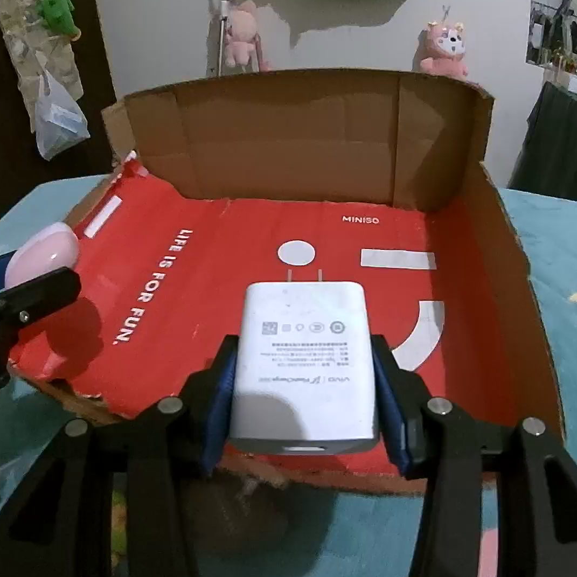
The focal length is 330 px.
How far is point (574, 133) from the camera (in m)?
0.754
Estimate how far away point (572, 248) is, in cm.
27.8
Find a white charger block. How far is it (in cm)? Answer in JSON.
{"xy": [303, 385], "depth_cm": 9.4}
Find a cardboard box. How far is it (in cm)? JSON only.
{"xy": [375, 137], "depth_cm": 28.4}
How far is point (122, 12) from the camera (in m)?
0.966
